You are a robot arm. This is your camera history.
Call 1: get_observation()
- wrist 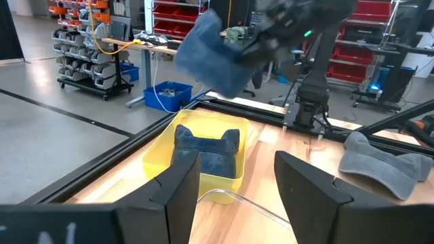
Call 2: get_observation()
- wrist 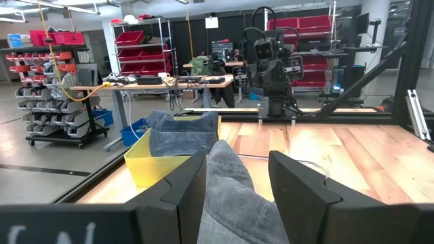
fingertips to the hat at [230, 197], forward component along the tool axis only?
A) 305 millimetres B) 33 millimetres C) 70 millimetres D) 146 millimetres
C
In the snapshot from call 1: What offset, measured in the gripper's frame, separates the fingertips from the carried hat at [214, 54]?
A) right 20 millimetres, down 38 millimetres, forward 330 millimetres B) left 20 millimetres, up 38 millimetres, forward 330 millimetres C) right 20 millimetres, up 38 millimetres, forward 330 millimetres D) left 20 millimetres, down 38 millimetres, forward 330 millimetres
B
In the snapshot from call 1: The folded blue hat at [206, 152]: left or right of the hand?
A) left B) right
A
